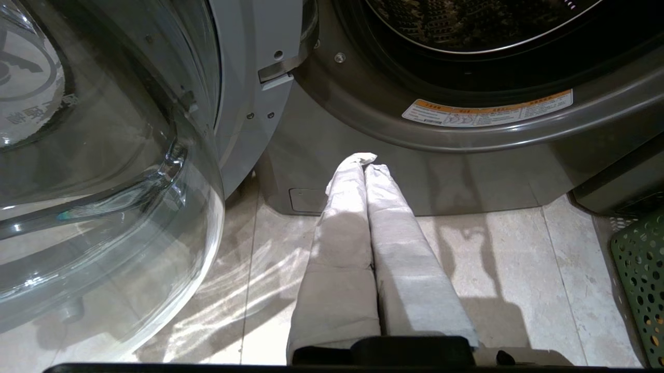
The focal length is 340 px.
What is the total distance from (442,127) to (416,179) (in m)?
0.12

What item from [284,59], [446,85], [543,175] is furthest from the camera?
[543,175]

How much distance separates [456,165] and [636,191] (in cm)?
43.4

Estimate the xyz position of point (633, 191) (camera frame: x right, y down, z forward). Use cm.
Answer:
(62.5, 0.6, 68.5)

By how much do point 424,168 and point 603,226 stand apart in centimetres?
53.8

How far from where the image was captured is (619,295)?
70.7 centimetres

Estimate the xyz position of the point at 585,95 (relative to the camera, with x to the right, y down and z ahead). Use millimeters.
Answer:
(362, -132, 471)

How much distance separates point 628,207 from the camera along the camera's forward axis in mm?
730

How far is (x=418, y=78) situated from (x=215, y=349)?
601 mm

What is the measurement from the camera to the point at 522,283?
721mm

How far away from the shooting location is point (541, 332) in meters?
0.68

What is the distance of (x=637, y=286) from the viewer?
2.176 feet

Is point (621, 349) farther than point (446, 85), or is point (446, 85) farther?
point (621, 349)

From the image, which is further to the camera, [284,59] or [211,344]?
[211,344]

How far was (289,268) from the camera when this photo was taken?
0.72 m

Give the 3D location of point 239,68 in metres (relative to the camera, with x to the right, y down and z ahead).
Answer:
(-0.071, -0.096, 0.269)

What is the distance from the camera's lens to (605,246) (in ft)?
2.48

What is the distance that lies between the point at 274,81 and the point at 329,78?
13.8cm

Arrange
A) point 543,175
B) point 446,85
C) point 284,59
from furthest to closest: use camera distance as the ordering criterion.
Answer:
point 543,175
point 446,85
point 284,59

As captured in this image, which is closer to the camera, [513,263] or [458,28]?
[458,28]

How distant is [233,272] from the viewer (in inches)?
28.11

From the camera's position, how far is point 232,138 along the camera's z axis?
0.32m

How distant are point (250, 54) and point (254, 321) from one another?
1.827ft
